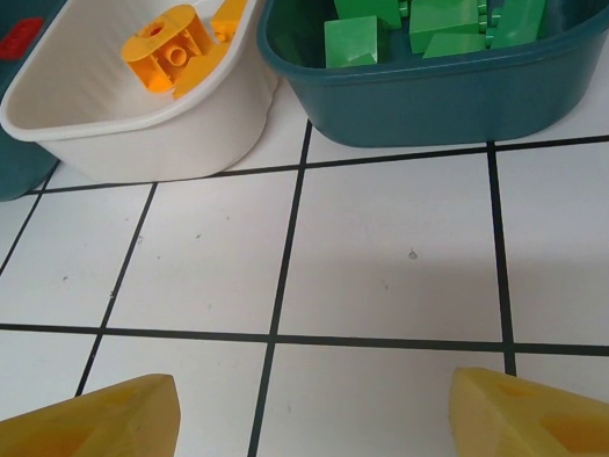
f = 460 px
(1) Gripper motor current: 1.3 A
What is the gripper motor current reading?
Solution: The gripper motor current is 1.3 A.
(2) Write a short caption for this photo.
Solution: Bins of blocks on a tiled surface
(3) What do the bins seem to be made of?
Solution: Smooth plastic
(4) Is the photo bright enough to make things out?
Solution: Yes, it is bright enough to see things clearly, though a soft shadow falls across the lower part.
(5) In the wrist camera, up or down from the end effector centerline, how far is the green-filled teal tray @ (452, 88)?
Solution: up 0.040 metres
